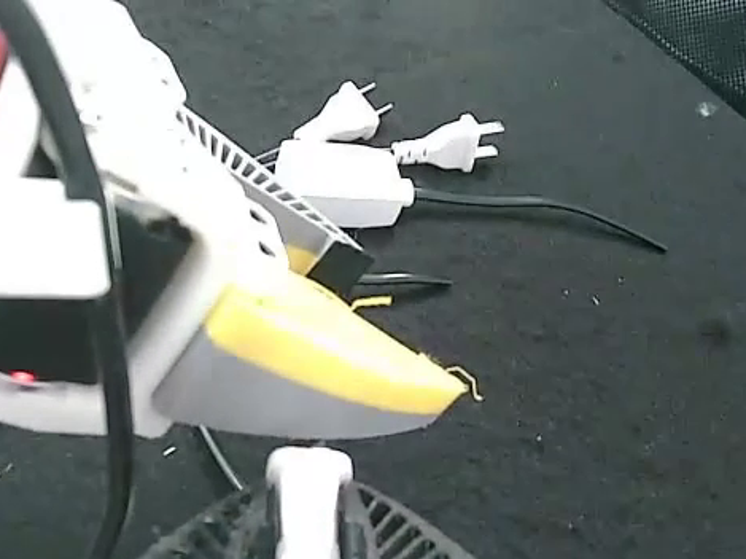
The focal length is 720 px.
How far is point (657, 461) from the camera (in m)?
0.261
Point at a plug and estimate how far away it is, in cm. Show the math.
Location: (450, 147)
Edge pixels: (442, 126), (460, 169)
Size in pixels = √((460 - 442)² + (169 - 126)²) = 47 px
Physical size ≈ 1.9 cm
Distance = focal length · physical size / size in pixels = 720 · 1.9 / 47 = 29.1 cm
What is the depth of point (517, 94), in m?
0.350
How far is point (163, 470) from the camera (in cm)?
21.7
